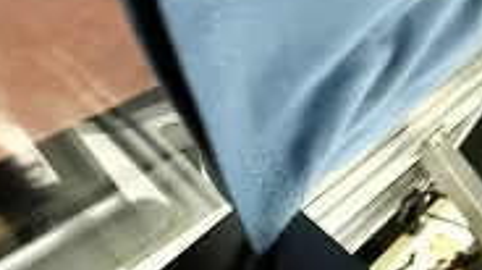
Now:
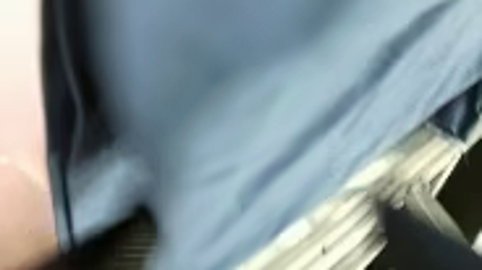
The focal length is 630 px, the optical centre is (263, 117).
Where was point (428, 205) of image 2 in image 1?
[453, 162]
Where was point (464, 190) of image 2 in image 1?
out of view
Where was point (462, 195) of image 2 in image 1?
out of view
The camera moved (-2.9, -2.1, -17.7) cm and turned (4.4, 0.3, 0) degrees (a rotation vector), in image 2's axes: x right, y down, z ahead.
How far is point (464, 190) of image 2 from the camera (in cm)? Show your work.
Match in image 1: out of view, so can't triangulate
Estimated depth ≈ 75.9 cm
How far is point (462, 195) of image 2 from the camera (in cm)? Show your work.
Match in image 1: out of view, so can't triangulate
Estimated depth ≈ 76.4 cm
